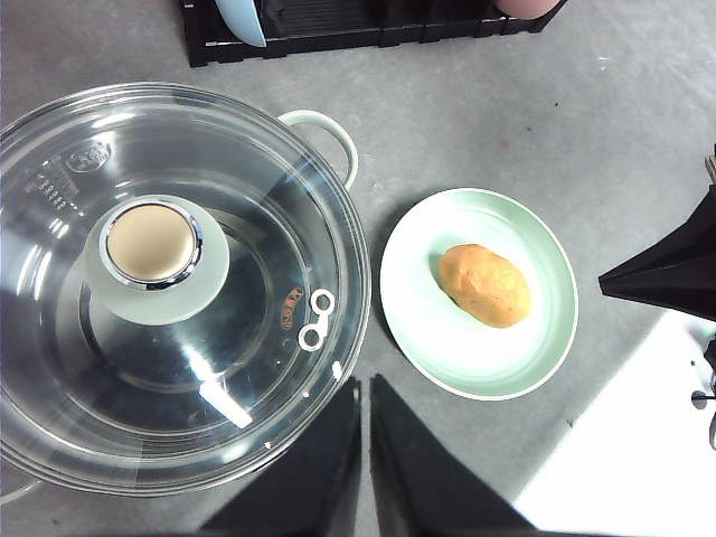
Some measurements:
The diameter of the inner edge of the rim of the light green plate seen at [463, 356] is 196 mm.
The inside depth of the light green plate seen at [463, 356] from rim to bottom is 22 mm.
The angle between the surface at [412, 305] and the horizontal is 3 deg.
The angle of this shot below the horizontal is 70 deg.
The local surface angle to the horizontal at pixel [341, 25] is 14 deg.
